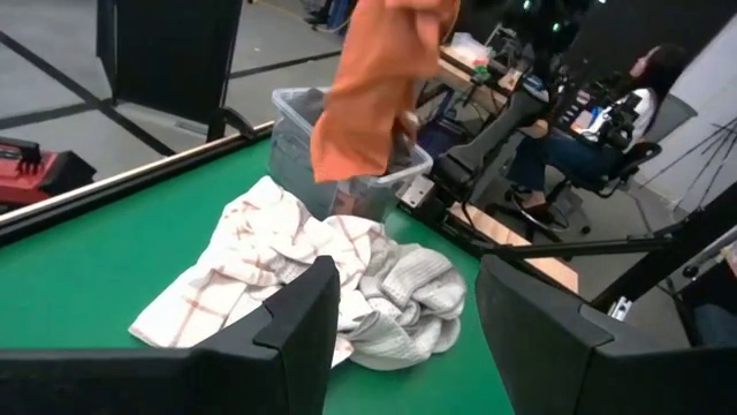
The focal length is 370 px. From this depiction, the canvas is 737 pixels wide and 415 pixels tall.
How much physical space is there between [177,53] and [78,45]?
101.0 cm

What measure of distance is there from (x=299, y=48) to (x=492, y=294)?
404.5 cm

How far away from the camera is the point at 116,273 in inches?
17.45

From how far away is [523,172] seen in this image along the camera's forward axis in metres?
2.488

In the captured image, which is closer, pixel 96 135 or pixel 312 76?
pixel 96 135

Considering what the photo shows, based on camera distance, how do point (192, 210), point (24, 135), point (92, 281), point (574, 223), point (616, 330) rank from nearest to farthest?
point (616, 330), point (92, 281), point (192, 210), point (24, 135), point (574, 223)

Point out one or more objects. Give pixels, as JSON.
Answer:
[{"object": "person", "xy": [643, 117]}]

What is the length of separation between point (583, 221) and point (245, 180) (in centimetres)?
325.0

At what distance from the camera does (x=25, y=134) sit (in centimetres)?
164.4

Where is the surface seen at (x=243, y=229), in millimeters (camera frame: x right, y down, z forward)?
(-180, 26, 521)

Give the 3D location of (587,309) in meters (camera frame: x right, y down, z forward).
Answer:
(0.041, 0.019, 0.071)

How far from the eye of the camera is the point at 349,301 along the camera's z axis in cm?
47.0

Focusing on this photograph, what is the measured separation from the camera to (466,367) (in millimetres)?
541

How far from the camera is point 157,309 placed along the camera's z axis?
1.324ft

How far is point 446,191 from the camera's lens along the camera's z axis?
0.743 meters

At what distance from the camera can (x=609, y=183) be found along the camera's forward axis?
2.306 meters

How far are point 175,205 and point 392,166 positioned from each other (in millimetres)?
335

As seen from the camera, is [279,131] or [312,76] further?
[312,76]
